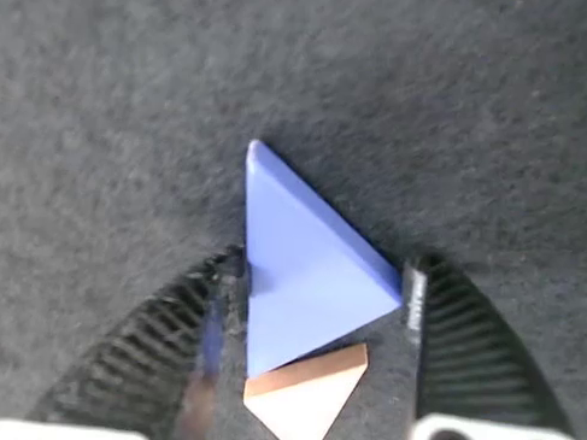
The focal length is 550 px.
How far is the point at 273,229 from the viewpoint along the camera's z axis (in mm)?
111

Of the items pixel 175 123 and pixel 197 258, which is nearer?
pixel 175 123

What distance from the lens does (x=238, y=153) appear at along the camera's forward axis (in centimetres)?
10.7

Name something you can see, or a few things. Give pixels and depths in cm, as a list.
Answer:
- small pale pink triangle (304, 404): 14.5 cm
- periwinkle triangle (304, 259): 11.4 cm

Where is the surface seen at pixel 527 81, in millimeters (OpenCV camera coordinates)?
(40, -24, 93)

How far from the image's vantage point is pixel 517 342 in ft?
0.316

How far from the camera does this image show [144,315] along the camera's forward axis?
103mm

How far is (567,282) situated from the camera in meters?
0.122

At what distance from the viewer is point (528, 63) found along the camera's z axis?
0.091 m

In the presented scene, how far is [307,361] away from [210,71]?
0.081 meters

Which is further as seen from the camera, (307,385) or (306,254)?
(307,385)

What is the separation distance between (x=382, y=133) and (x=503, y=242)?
38 mm

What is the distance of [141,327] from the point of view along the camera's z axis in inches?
3.96

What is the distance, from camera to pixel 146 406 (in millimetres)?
85

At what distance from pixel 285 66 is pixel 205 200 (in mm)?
35

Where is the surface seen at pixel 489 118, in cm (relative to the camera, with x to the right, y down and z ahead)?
(3.5, -1.8, 9.8)

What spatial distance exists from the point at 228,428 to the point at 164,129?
4.05 inches
